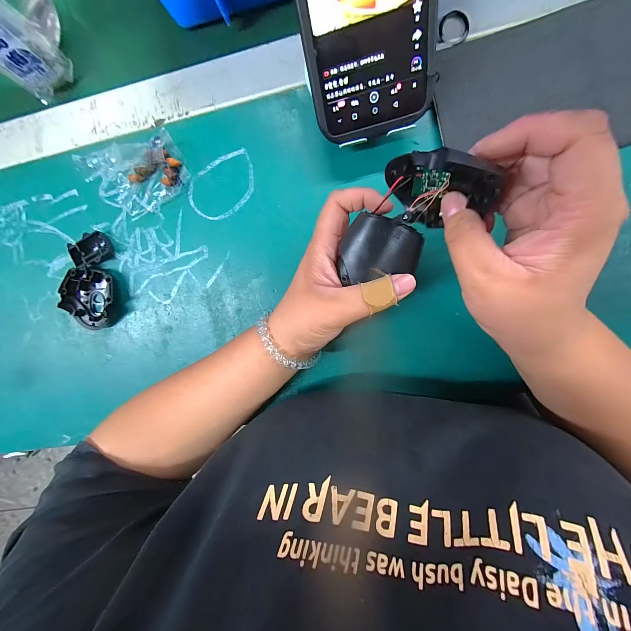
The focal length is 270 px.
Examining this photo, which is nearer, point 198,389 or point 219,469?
point 219,469

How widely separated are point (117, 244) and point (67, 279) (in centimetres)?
5.8

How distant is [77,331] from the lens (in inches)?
11.05

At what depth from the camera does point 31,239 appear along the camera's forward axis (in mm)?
274

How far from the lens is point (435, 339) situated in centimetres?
24.5

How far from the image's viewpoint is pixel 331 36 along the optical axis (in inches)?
6.70

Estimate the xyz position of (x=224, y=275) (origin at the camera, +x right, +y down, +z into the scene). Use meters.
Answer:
(-0.089, -0.039, 0.260)

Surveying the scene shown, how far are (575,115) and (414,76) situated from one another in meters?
0.119

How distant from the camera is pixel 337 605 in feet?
0.393

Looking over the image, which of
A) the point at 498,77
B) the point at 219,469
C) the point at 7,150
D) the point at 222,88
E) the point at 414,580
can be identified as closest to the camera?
the point at 414,580

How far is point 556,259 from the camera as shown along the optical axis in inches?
5.02

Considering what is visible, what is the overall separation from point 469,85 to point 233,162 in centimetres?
20.4

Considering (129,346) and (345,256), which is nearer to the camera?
(345,256)

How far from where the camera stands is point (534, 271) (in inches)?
5.25

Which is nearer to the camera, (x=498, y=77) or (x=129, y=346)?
(x=498, y=77)

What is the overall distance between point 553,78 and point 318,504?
13.85 inches

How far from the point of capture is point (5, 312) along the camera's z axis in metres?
0.292

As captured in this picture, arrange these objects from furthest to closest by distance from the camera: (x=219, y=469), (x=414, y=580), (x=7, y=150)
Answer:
(x=7, y=150)
(x=219, y=469)
(x=414, y=580)

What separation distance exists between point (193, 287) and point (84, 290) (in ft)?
0.376

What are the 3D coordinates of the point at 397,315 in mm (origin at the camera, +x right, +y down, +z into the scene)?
(77, 0, 250)

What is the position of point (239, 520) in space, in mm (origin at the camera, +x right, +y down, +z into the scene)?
(-42, 113, 147)

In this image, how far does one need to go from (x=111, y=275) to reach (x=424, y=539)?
1.085 ft

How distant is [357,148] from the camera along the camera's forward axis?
0.232 metres
